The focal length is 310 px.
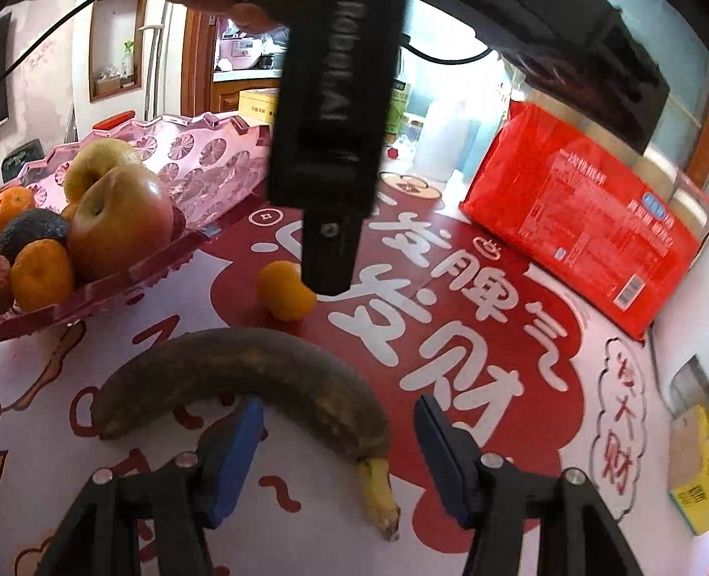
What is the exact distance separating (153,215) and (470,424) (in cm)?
19.9

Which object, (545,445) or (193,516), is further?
(545,445)

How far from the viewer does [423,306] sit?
20.6 cm

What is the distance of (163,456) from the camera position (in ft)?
0.330

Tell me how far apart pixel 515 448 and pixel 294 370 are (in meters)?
0.133

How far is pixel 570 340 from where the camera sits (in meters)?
0.223

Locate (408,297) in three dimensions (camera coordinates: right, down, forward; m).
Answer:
(0.038, 0.006, 0.210)

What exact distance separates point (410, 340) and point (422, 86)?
1.415 feet

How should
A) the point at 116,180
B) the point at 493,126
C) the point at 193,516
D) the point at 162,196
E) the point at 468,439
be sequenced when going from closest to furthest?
the point at 193,516
the point at 468,439
the point at 116,180
the point at 162,196
the point at 493,126

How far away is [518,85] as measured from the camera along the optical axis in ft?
0.805

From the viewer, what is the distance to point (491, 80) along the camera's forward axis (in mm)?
390

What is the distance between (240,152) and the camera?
8.33 inches

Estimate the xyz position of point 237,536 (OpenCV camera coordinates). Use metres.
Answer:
(-0.046, 0.099, 0.086)

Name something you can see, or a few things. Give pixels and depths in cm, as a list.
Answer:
- small smooth orange mandarin (286,291): 15.7 cm
- pink faceted plastic fruit tray (216,141): 22.7 cm
- red-yellow apple (120,222): 11.0 cm
- overripe brown-black banana (248,370): 11.5 cm

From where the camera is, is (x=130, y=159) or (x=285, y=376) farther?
(x=130, y=159)

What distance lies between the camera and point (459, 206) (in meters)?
0.343

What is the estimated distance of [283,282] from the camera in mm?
158

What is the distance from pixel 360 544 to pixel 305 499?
1.24 inches
